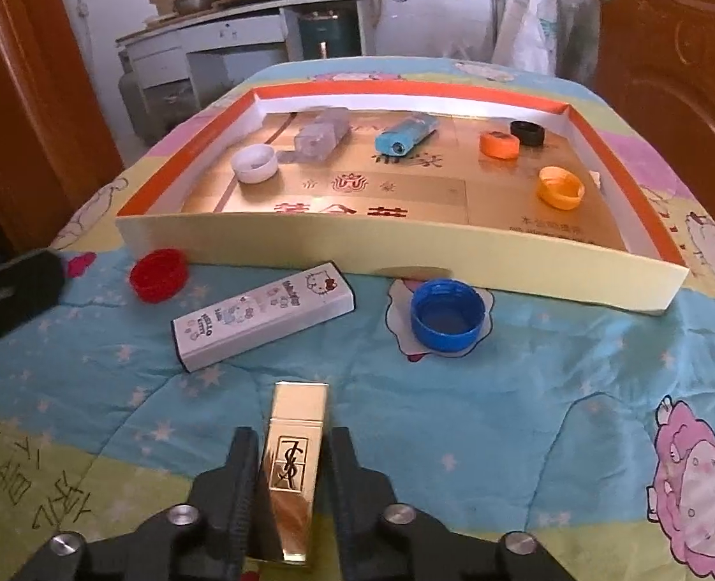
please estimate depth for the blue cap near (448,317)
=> approx. 156 millimeters
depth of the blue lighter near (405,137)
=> approx. 257 millimeters
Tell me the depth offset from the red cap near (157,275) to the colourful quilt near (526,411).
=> approx. -53 millimeters
